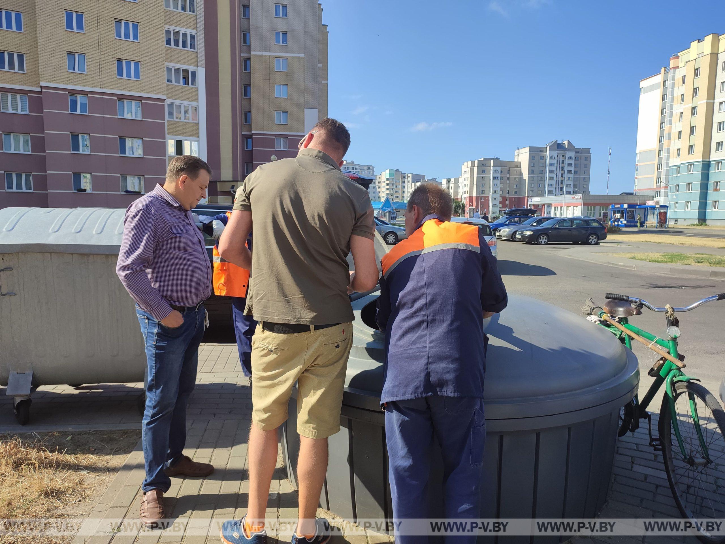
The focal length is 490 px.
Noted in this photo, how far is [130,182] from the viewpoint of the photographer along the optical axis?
1406 inches

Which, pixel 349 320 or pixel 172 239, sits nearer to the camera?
pixel 349 320

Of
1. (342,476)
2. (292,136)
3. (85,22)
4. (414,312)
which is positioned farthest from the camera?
(292,136)

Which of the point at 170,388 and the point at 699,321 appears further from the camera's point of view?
the point at 699,321

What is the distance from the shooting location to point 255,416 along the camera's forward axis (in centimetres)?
228

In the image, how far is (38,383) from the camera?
3805 mm

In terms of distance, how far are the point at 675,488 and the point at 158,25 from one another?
4104 centimetres

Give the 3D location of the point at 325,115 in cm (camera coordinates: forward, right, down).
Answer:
(5431, -407, -1728)

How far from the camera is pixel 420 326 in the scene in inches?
76.6

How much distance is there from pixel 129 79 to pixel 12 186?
11.3 metres

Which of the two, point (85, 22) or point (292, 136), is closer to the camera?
point (85, 22)

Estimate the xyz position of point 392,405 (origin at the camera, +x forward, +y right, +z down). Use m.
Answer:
(1.98, 0.12, 0.54)

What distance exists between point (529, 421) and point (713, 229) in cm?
6246

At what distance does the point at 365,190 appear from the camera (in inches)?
88.8

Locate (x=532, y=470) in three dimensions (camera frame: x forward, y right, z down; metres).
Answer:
(2.27, 0.78, 0.91)

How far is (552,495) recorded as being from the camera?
2361mm

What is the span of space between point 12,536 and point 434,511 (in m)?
2.14

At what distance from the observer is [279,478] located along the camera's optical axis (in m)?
3.11

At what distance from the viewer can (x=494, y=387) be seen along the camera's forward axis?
221 cm

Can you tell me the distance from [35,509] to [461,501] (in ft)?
7.83

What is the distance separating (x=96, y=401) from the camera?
4379 mm

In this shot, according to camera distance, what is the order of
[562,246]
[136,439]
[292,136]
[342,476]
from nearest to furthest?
[342,476] → [136,439] → [562,246] → [292,136]

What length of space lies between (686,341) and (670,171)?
2994 inches
